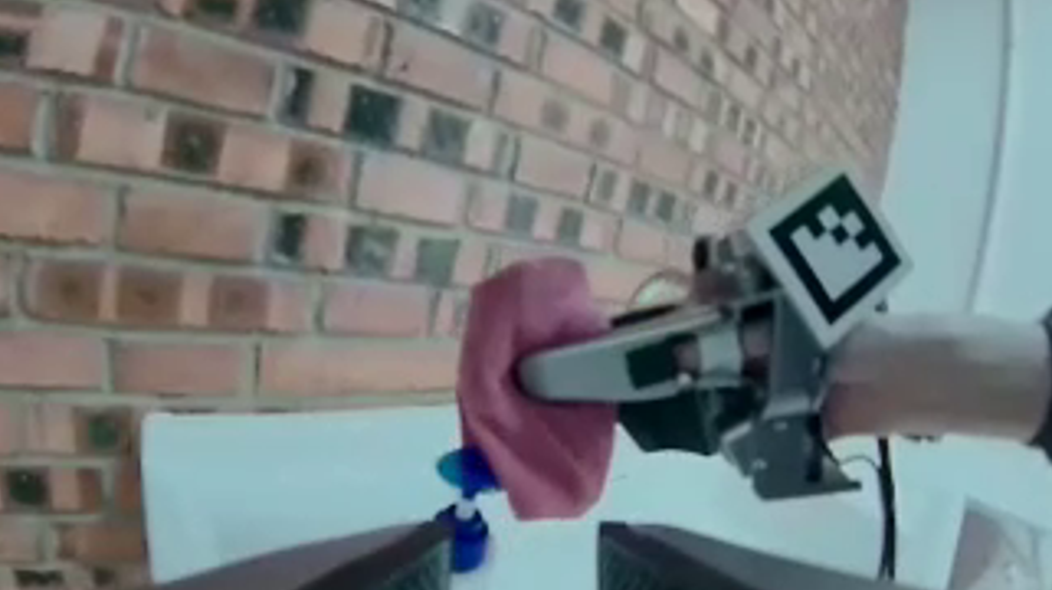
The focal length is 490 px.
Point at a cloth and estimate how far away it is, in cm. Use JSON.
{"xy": [526, 401], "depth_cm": 24.3}
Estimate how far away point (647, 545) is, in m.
0.089
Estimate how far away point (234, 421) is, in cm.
40.6
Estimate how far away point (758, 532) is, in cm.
55.4
